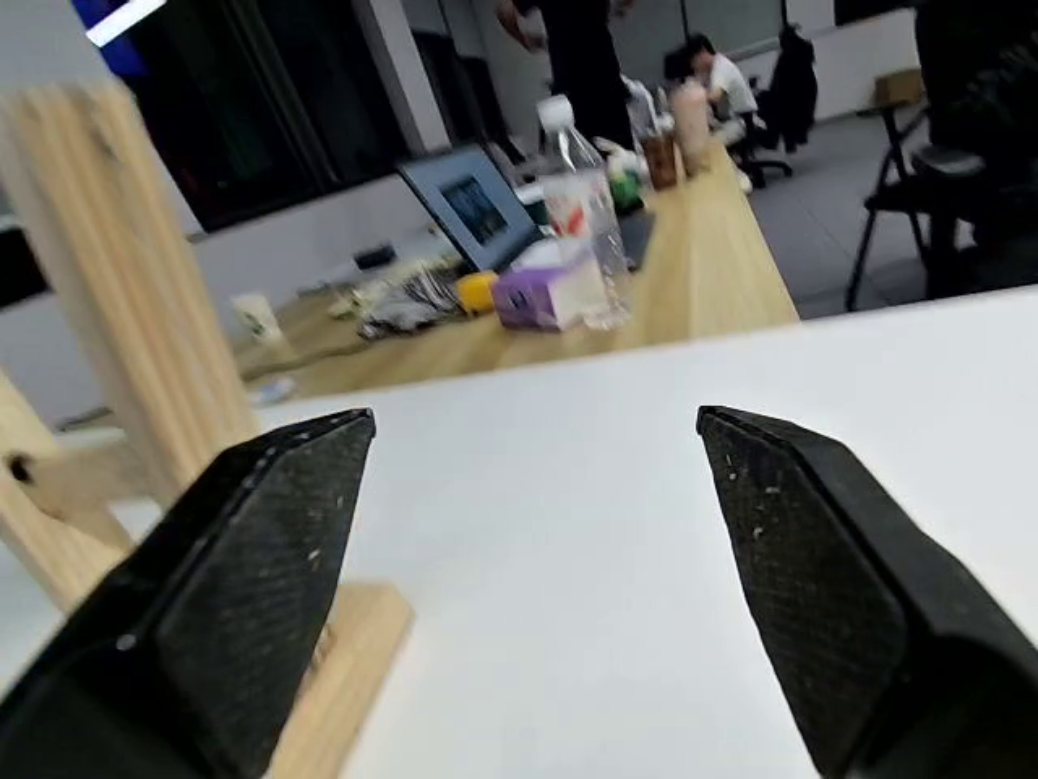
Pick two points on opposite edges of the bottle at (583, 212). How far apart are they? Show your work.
Real span ≈ 6.9 cm
Endpoints: (551, 220), (612, 206)
Span in the image = √((612 − 551)² + (220 − 206)²) = 63 px
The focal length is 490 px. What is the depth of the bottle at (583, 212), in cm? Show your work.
Distance = focal length × real span / span in the image = 490 × 6.9 / 63 = 53.7 cm
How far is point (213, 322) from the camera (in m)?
0.17
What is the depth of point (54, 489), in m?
0.21
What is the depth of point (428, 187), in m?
0.80
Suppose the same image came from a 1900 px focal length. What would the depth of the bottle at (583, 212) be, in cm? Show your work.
Distance = focal length × real span / span in the image = 1900 × 6.9 / 63 = 208.1 cm
